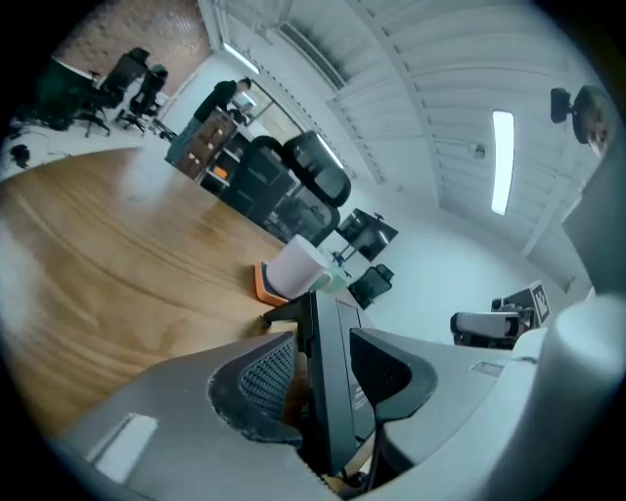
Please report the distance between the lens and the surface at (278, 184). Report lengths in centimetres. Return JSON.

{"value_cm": 48.5}

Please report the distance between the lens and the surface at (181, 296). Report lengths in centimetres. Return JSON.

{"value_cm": 11.8}

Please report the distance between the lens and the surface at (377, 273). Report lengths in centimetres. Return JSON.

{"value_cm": 210.7}

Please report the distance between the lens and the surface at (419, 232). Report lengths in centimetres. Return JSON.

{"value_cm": 217.8}

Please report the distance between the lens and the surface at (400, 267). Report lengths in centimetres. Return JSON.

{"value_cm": 210.6}

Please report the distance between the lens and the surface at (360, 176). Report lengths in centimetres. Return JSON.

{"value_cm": 390.5}

